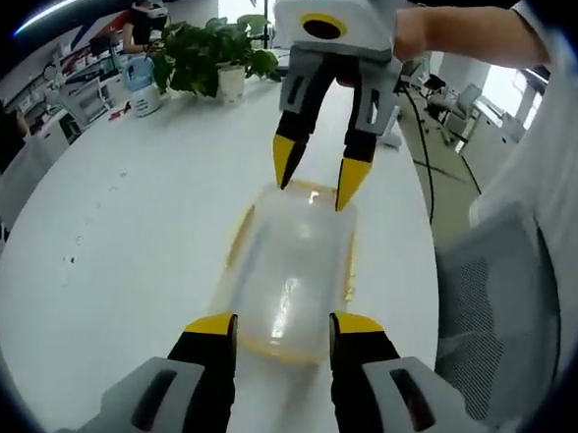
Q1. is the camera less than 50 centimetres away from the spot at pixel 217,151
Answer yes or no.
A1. yes

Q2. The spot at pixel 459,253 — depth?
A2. 23.8 centimetres

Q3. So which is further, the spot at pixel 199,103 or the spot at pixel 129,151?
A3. the spot at pixel 199,103

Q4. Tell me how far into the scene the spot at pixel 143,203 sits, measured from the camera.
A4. 29.2 centimetres

